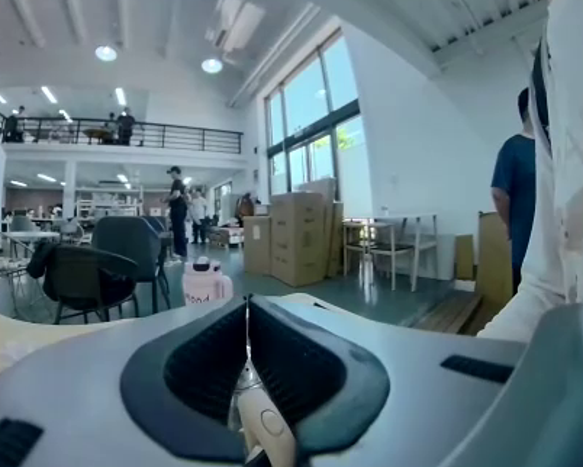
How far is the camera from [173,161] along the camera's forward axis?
4.702 metres

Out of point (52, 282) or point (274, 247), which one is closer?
point (52, 282)

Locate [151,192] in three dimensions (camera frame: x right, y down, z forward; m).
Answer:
(-3.522, -0.958, 4.728)

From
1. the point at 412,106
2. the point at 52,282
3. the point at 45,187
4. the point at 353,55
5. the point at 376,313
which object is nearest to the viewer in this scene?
the point at 52,282

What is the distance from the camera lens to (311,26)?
327.9 cm

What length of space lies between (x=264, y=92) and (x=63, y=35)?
5767 millimetres

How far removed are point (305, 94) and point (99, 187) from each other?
220.96 inches

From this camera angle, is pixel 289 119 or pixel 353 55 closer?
pixel 353 55

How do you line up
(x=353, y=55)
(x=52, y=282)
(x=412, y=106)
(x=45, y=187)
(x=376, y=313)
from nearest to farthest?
1. (x=52, y=282)
2. (x=376, y=313)
3. (x=412, y=106)
4. (x=353, y=55)
5. (x=45, y=187)

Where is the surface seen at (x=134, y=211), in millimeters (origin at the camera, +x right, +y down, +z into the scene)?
(-3719, -413, 4346)

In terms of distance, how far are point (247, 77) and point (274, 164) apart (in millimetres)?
2632

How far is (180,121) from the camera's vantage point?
15.277 feet

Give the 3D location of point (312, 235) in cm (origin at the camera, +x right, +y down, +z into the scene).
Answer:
(25.4, 2.8, 271.9)

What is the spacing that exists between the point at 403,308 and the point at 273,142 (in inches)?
197.92

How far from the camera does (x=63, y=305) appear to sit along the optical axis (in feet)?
2.253

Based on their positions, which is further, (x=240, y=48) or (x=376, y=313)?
(x=240, y=48)

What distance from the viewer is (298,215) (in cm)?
255.8

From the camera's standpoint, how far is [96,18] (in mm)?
2107

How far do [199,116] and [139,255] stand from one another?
5.239 metres

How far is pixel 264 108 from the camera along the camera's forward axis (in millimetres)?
5362

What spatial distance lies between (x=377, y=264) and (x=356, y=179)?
5.015ft

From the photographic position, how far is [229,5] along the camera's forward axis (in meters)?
2.771

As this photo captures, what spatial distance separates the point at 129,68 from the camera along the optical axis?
3549 millimetres
